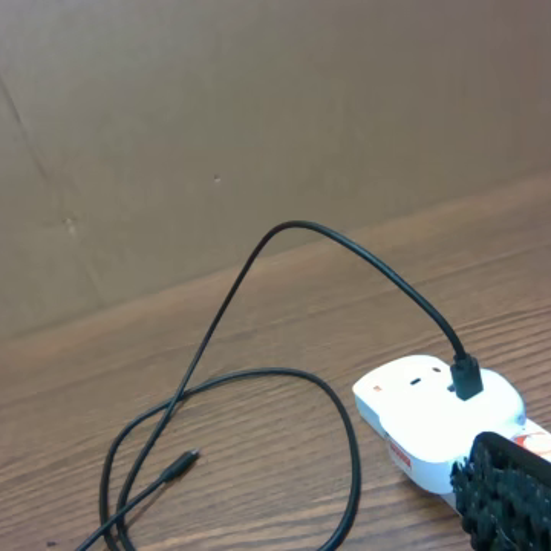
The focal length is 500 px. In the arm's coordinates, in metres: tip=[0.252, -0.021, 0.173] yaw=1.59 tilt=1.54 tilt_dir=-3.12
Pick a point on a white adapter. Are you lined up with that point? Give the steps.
White adapter: at (427, 421)
Going straight down, the gripper lands: below the image
Gap right in the image ≈ 0.067 m
Gap up in the image ≈ 0.132 m
Image right, in the arm's axes = (cos(yaw), sin(yaw)) = (cos(1.59), sin(1.59)) = (-0.019, 1.000)
Image up, in the arm's axes = (-sin(yaw), cos(yaw)) = (-1.000, -0.019)
Move = gap right · image right + gap up · image up = 0.067 · (-0.019, 1.000) + 0.132 · (-1.000, -0.019) = (-0.133, 0.064) m
New position = tip + move = (0.252, -0.021) + (-0.133, 0.064) = (0.119, 0.043) m
Length of the move = √((-0.133)² + 0.064²) = 0.148 m
Lined up (within 0.02 m)? 0.148 ≥ 0.02, so no
